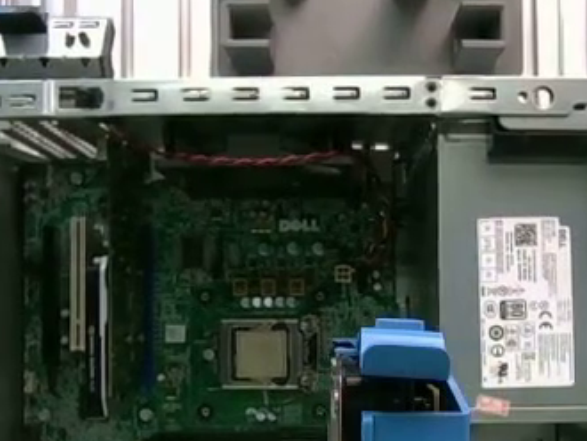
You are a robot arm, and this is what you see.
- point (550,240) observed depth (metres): 0.315
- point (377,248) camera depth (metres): 0.459
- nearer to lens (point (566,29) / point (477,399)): point (477,399)
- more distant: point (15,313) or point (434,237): point (15,313)
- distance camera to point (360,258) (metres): 0.459
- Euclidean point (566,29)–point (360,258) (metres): 0.216
